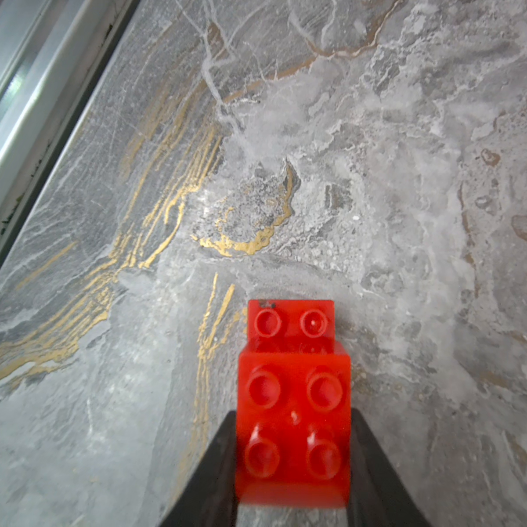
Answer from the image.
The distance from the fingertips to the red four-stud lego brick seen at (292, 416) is 2 cm.
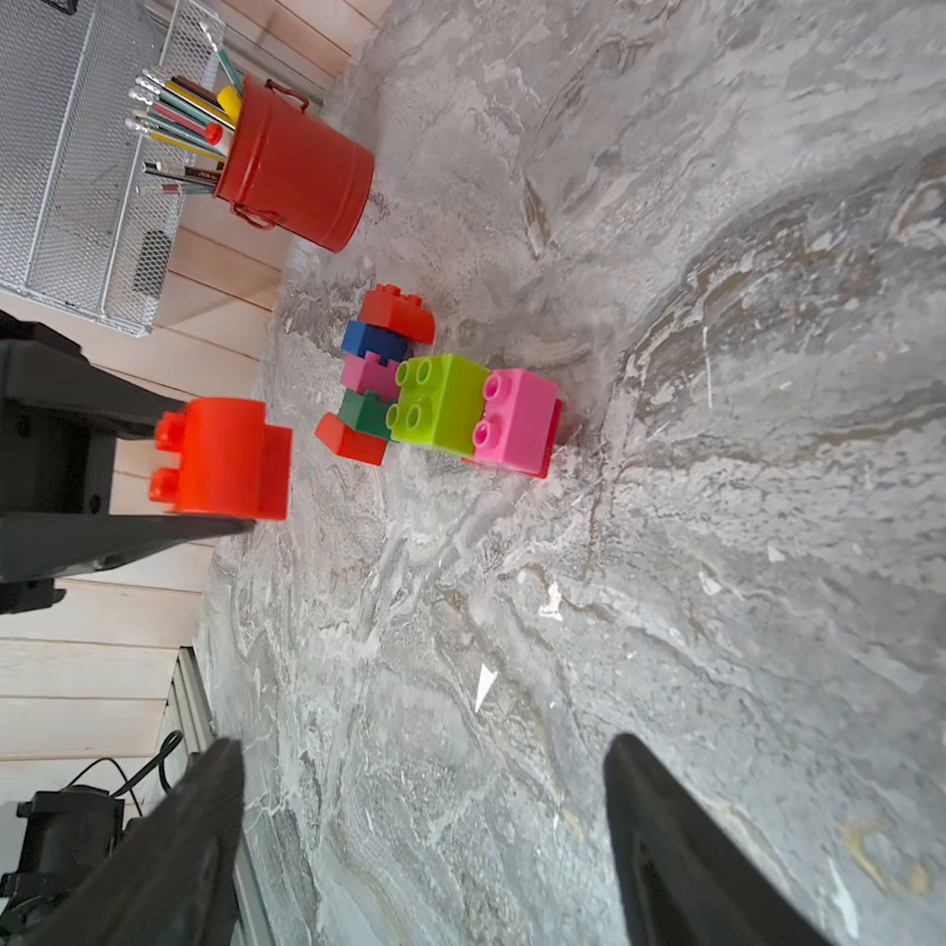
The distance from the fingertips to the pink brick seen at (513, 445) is 11 cm.
